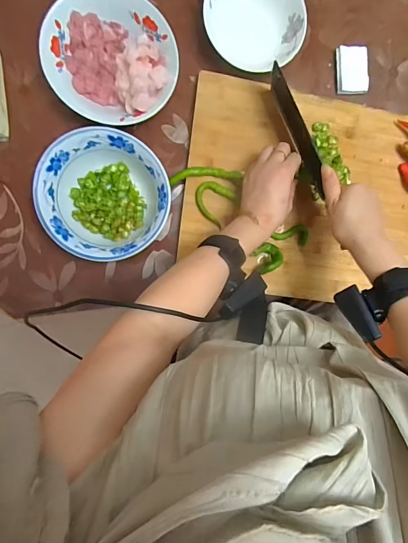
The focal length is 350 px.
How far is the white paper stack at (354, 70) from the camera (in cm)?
56.5
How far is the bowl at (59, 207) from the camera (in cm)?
52.2
